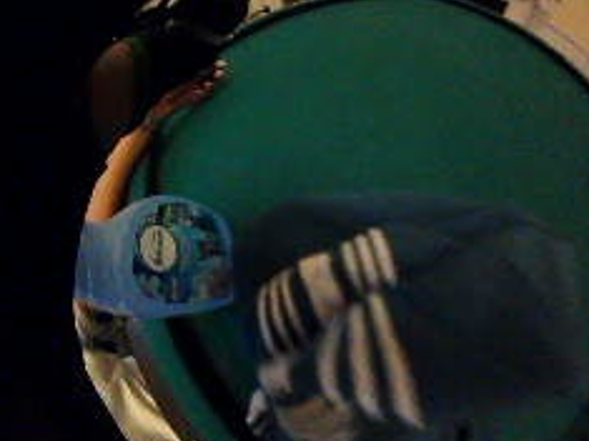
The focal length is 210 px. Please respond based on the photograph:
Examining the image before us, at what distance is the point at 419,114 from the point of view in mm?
194

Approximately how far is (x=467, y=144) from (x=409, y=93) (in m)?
0.11

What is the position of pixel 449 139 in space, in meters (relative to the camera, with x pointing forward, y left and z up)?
(0.168, -0.160, 0.097)

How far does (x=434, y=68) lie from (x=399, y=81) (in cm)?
8.5

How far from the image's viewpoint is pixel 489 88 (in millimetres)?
172

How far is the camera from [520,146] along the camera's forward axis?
12.8 cm

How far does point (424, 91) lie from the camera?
0.21 metres

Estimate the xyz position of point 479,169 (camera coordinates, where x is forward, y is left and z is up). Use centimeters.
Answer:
(14.4, -18.0, 6.0)

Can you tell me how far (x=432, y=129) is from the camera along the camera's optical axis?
0.595 feet

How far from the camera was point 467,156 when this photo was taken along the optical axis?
6.05 inches

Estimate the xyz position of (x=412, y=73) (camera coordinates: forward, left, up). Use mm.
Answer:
(229, -156, 236)

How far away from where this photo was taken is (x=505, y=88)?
0.16 metres

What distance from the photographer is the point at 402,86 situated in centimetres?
22.2

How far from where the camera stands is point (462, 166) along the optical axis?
153 millimetres
